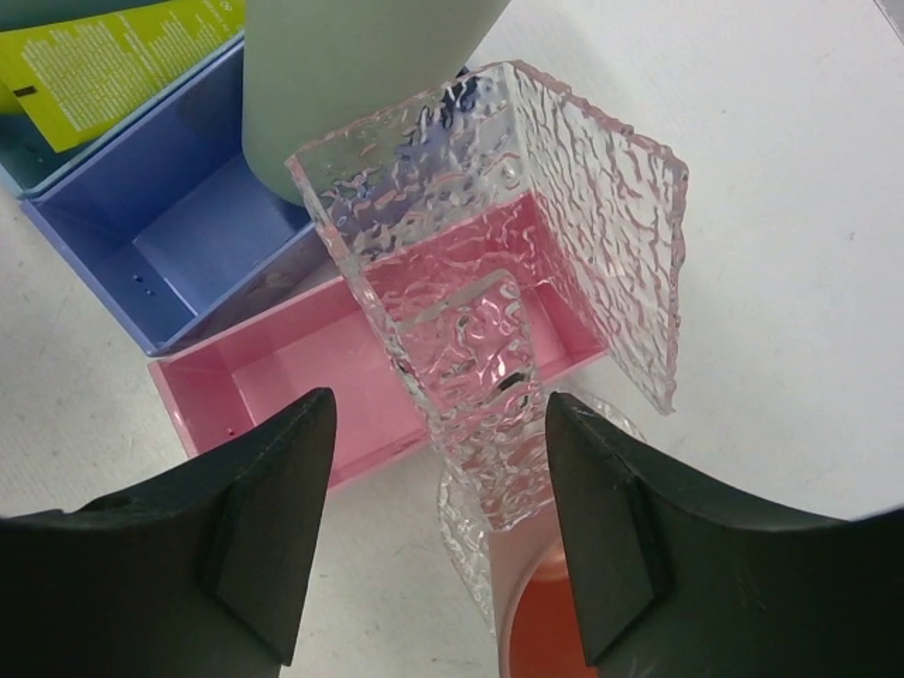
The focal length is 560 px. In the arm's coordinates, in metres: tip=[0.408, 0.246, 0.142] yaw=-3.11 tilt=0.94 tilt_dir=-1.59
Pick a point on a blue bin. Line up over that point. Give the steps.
Blue bin: pixel (164, 222)
Where the gripper would land: (421, 392)
Error right in the image ≈ -0.129 m
Error up in the image ≈ 0.084 m
Image right, in the arm's axes = (cos(yaw), sin(yaw)) = (cos(-3.11), sin(-3.11)) = (-1.000, -0.032)
Image up, in the arm's axes = (-sin(yaw), cos(yaw)) = (0.032, -1.000)
Move = error right × image right + error up × image up = -0.129 × (-1.000, -0.032) + 0.084 × (0.032, -1.000) = (0.132, -0.080) m
Goal = tip + move = (0.408, 0.246) + (0.132, -0.080) = (0.540, 0.166) m
Distance to move = √(0.132² + (-0.080)²) = 0.154 m
Lined up before the move (within 0.02 m)? 0.154 ≥ 0.02, so no
